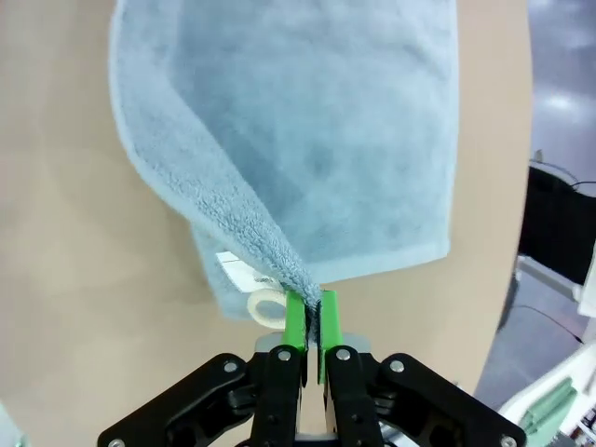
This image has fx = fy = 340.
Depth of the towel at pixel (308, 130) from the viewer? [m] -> 0.225
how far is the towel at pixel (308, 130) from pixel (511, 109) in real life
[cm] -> 21.4
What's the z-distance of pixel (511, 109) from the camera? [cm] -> 27.1
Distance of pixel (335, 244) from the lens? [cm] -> 25.9
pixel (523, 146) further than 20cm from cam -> yes
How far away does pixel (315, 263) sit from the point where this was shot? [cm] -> 25.9
